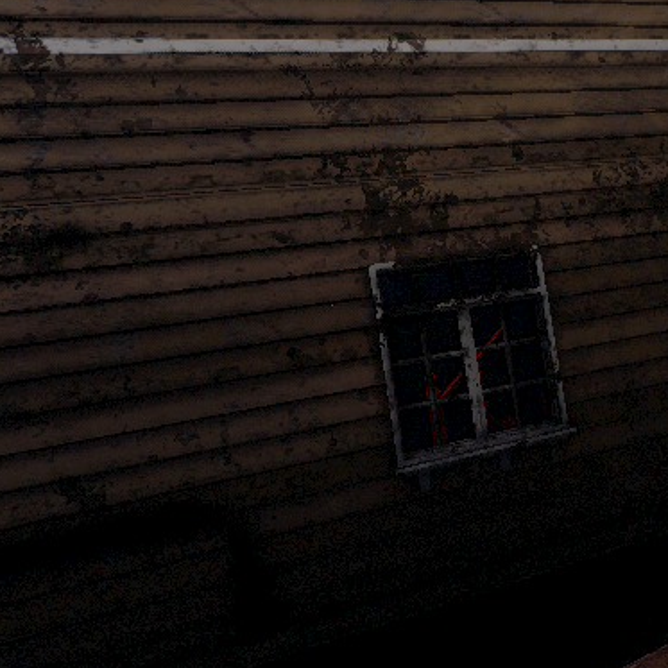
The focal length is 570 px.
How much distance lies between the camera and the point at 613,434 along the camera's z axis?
4480 millimetres

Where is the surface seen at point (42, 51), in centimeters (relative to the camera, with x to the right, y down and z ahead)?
(-184, -183, 387)

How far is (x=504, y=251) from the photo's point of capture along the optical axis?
14.1 ft

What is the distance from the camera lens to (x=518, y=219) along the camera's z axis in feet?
14.3

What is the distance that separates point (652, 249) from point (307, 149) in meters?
3.02

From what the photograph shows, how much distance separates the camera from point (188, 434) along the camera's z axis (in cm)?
401

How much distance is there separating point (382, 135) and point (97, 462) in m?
2.93

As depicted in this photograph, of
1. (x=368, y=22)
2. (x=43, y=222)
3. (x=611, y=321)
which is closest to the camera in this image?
(x=43, y=222)

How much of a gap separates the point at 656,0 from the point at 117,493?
585cm

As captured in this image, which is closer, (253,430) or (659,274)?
(253,430)

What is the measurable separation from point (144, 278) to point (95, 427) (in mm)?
976

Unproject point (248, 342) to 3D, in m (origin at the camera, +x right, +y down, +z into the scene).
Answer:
(-0.56, 0.05, 4.05)

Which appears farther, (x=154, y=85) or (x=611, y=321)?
(x=611, y=321)

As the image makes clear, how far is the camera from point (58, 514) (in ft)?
12.7

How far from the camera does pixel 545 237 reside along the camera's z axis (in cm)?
440

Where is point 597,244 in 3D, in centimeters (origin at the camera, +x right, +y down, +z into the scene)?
(221, -75, 448)

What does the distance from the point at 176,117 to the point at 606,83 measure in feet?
11.5

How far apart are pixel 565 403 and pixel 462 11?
3246 millimetres

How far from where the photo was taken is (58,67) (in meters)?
3.89

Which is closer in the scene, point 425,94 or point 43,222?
point 43,222

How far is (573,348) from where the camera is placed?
443cm

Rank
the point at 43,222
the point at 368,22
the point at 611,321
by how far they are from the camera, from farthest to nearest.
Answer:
the point at 611,321
the point at 368,22
the point at 43,222

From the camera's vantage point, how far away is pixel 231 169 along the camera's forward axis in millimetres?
4061
